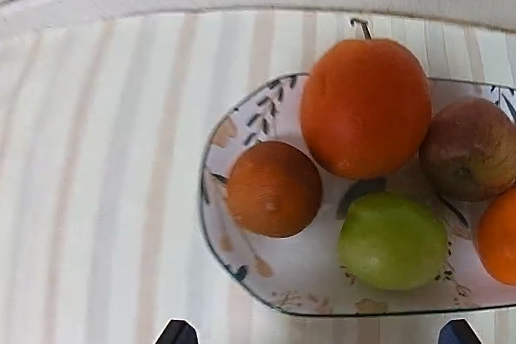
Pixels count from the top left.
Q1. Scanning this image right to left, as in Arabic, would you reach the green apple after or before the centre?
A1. Before

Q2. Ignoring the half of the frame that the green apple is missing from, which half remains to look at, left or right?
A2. Right

